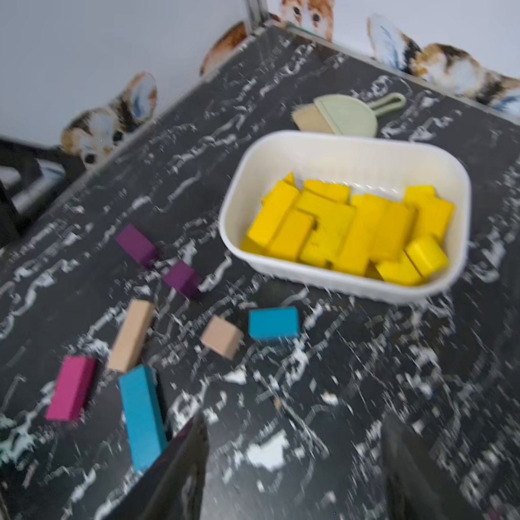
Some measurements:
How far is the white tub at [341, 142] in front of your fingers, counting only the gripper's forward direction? 298 mm
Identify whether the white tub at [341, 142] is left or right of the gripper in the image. right
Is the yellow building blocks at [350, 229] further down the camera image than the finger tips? no
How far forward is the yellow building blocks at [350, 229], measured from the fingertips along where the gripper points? 233 mm
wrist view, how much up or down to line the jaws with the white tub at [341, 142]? up 54 mm
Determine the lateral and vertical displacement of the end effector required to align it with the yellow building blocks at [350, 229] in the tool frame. right 56 mm / down 21 mm
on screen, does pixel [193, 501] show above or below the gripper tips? below
